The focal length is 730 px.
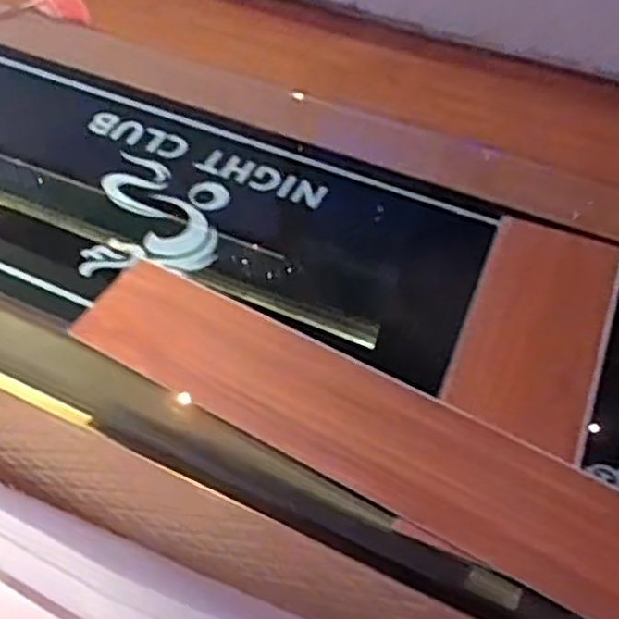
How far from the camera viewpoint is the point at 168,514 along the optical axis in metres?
1.241

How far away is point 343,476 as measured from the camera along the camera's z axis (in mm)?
926

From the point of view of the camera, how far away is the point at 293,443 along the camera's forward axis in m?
0.949

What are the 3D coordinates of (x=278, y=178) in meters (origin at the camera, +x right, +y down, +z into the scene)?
(-0.062, -0.208, 1.283)

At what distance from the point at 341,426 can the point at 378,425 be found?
4.7 cm

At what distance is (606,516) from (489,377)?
305mm

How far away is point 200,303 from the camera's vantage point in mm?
1084

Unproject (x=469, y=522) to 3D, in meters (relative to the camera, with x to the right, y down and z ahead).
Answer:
(0.186, 0.257, 0.894)

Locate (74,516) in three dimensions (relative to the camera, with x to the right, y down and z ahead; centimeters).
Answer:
(-46.8, 41.3, 136.8)

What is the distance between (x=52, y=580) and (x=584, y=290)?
105.8cm

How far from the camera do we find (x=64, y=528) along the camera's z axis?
4.432 ft

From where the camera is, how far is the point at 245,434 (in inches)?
38.36

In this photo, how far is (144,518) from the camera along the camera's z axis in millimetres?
1285

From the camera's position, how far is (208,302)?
108.4 cm

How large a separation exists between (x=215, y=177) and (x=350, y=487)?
0.595 meters

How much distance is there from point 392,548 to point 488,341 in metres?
0.383

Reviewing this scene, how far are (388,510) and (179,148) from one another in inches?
29.46

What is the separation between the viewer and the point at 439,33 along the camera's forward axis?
234.6 cm
